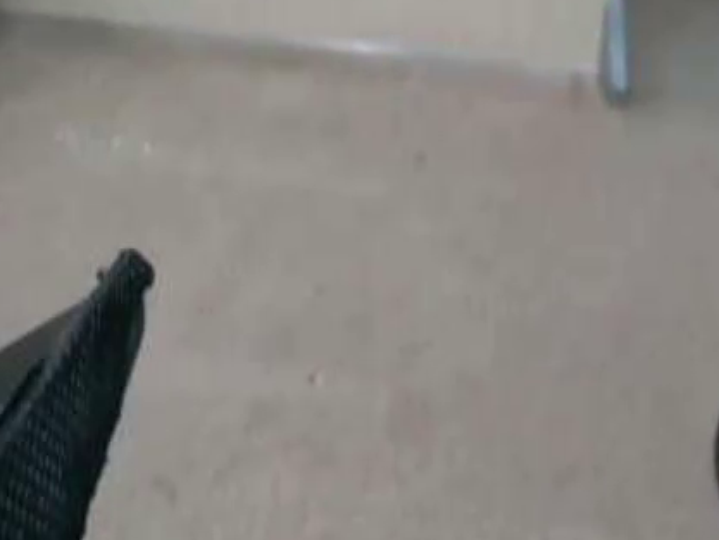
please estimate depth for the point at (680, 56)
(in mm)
1602 mm

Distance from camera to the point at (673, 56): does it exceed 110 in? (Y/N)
N

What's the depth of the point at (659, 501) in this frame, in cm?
68.0 cm

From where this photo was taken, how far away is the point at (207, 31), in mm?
1620 mm

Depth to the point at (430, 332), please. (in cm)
88.7 cm

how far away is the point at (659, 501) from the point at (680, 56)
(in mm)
1095 mm

